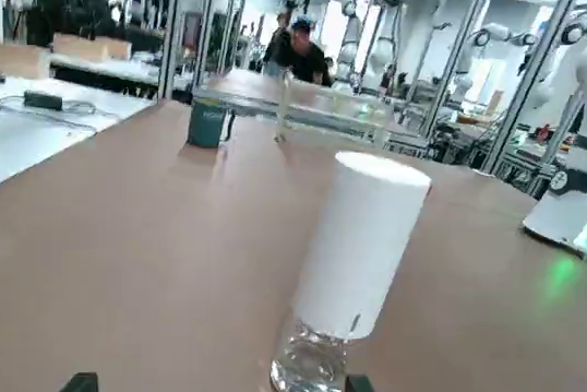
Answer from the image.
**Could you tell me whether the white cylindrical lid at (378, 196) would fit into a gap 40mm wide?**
no

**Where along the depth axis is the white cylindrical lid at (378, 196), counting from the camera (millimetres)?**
242mm

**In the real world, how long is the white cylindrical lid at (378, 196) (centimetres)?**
12.0cm

